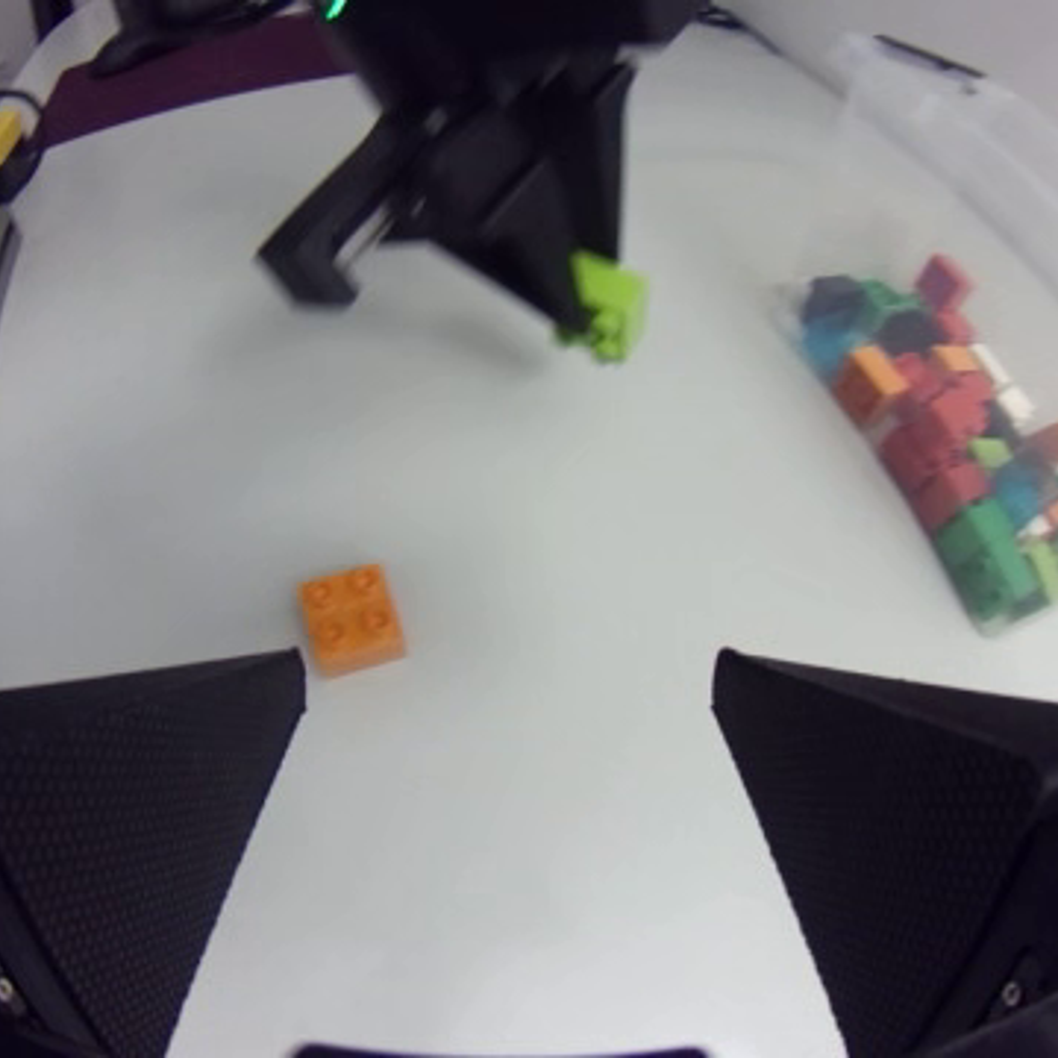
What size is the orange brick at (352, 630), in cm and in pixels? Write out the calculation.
Physical size: about 3.7 cm
Edges: (336, 570), (364, 669)
Size in the image = sqrt((364 - 336)^2 + (669 - 570)^2) = 103 px
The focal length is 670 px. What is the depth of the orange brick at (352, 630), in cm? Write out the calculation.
Depth = focal length * physical size / size in the image = 670 * 3.7 / 103 = 24.1 cm
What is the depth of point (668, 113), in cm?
53.3
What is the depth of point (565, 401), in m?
0.317
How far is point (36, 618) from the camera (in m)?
0.222
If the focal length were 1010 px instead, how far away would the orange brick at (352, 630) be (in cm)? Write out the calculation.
Depth = focal length * physical size / size in the image = 1010 * 3.7 / 103 = 36.3 cm
